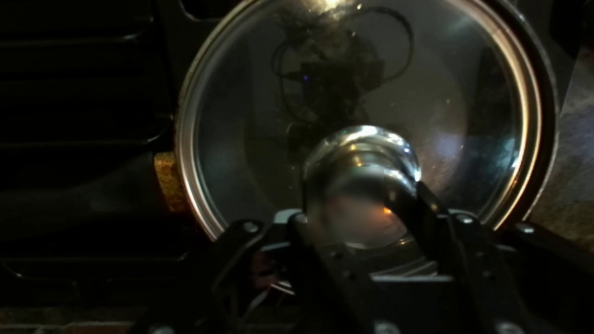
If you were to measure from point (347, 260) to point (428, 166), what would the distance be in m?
0.116

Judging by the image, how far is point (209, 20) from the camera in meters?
0.220

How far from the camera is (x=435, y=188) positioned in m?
0.197

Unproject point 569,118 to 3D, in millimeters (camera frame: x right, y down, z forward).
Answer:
(213, -39, 269)

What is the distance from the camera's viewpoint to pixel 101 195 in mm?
190

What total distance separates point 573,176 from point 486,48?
0.668 feet

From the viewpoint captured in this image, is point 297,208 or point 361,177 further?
point 297,208

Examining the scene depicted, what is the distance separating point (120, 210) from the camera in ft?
0.638

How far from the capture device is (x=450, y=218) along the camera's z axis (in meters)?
0.127

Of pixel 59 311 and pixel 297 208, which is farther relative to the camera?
pixel 59 311

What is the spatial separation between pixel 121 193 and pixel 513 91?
0.215 metres

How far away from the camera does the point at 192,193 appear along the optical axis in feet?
0.628

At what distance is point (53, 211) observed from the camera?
0.191 meters

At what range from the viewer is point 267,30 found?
0.521 feet

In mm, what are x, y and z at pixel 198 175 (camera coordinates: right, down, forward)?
(-57, 4, 190)

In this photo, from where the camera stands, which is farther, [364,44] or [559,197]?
[559,197]

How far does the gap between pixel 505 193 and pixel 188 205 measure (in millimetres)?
180

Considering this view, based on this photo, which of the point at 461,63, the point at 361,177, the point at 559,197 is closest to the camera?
the point at 361,177

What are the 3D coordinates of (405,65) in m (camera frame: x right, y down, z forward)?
(0.052, -0.051, 0.169)

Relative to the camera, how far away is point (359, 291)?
0.266ft

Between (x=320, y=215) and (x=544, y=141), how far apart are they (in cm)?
12.7

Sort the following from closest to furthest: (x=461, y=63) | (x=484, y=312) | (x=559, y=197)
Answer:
1. (x=484, y=312)
2. (x=461, y=63)
3. (x=559, y=197)
